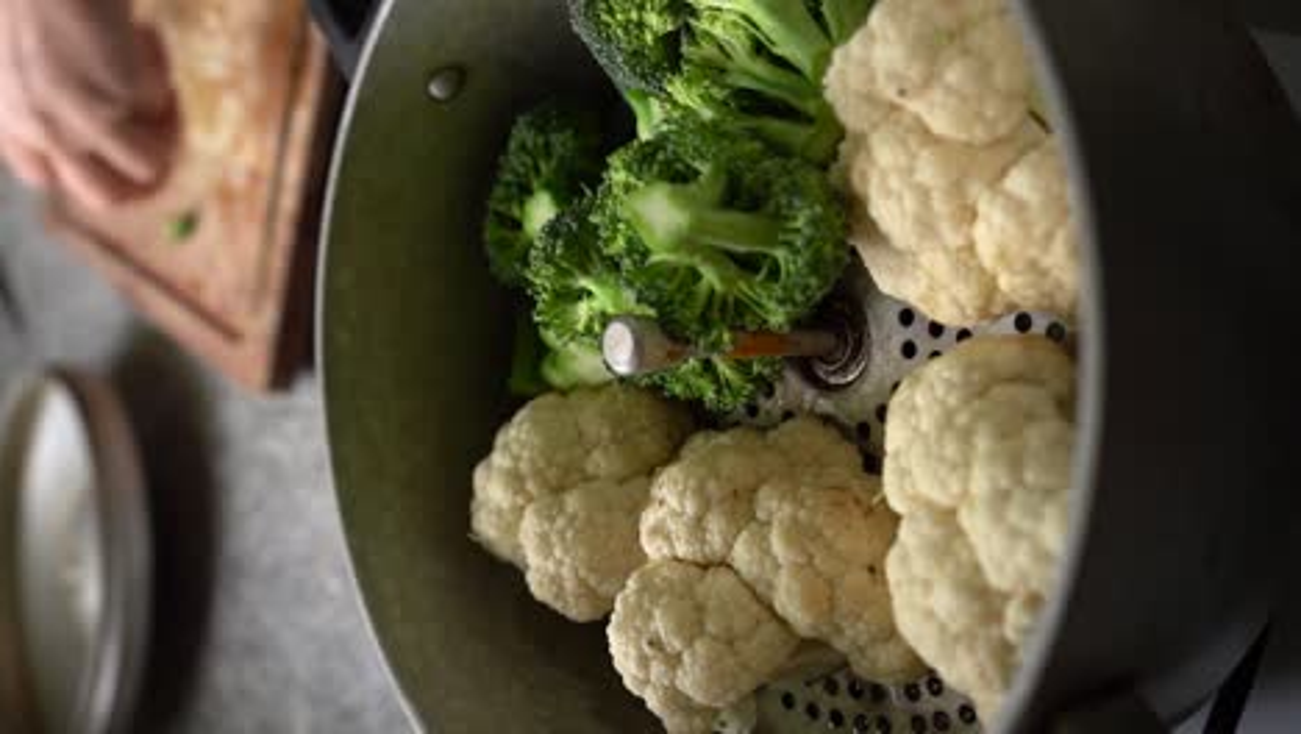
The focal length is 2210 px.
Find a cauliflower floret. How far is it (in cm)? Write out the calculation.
Position in the image: (979, 504)
Endpoints: (963, 690), (996, 337)
Apparent size = sqrt((996 - 963)^2 + (690 - 337)^2) = 355 px
True size ≈ 8.0 cm
Distance = focal length * true size / apparent size = 2210 * 8.0 / 355 = 49.8 cm
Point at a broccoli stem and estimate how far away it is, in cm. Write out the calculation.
Position in the image: (699, 226)
Endpoints: (629, 207), (782, 246)
Apparent size = sqrt((782 - 629)^2 + (246 - 207)^2) = 158 px
True size ≈ 3.9 cm
Distance = focal length * true size / apparent size = 2210 * 3.9 / 158 = 54.6 cm
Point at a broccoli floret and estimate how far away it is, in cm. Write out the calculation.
Position in the image: (721, 232)
Endpoints: (604, 184), (838, 276)
Apparent size = sqrt((838 - 604)^2 + (276 - 184)^2) = 251 px
True size ≈ 6.3 cm
Distance = focal length * true size / apparent size = 2210 * 6.3 / 251 = 55.5 cm
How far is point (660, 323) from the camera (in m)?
0.565
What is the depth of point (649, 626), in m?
0.574
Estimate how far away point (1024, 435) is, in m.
0.487
